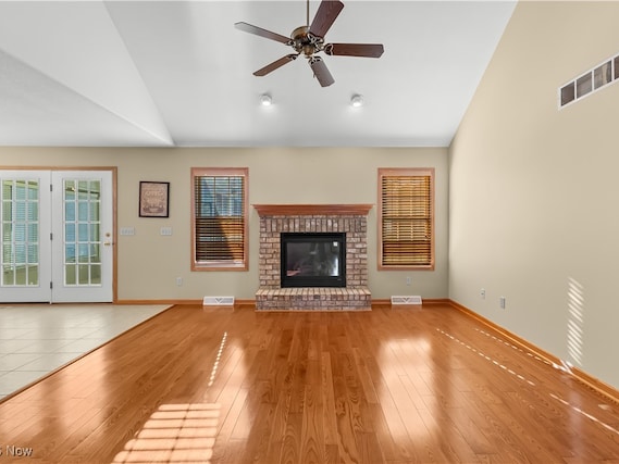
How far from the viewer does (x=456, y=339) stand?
12.1ft

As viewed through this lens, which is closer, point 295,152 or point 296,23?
point 296,23

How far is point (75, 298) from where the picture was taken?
5628 mm

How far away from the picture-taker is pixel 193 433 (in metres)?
1.99

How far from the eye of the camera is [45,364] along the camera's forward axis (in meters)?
3.09

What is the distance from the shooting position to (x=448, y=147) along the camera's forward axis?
553 cm

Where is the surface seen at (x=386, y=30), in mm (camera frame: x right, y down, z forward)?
(858, -2224, 3757)

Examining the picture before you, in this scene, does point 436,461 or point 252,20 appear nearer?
point 436,461

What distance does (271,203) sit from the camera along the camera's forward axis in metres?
5.60

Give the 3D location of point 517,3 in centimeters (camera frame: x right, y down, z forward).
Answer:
(216, -237, 349)

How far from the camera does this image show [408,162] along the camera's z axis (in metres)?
5.57

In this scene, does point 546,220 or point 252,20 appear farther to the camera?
point 252,20

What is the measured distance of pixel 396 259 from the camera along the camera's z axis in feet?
18.5

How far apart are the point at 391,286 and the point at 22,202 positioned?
6.10 meters

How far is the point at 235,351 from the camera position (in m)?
3.37

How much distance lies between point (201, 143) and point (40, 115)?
2013mm

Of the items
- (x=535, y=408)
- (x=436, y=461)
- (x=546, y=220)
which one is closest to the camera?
(x=436, y=461)

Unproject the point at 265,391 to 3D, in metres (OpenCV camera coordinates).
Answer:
(-0.31, 1.15, 2.48)

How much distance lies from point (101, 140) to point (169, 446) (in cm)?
482

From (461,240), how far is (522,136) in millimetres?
1917

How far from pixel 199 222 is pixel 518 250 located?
453cm

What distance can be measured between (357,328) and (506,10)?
12.7 feet

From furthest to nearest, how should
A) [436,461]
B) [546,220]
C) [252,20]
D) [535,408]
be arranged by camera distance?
[252,20], [546,220], [535,408], [436,461]
